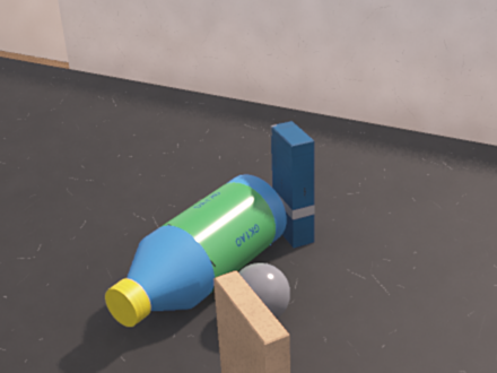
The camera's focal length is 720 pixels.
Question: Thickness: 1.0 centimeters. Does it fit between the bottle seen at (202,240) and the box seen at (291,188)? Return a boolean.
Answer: False

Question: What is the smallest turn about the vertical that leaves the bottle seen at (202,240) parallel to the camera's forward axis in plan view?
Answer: 39°

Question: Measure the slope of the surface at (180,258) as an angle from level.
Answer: 47°

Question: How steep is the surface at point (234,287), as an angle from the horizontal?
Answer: 0°

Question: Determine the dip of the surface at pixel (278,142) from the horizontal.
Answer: 89°

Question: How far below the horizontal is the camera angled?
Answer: 30°

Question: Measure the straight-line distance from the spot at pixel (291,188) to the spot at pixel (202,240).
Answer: 9.3 centimeters

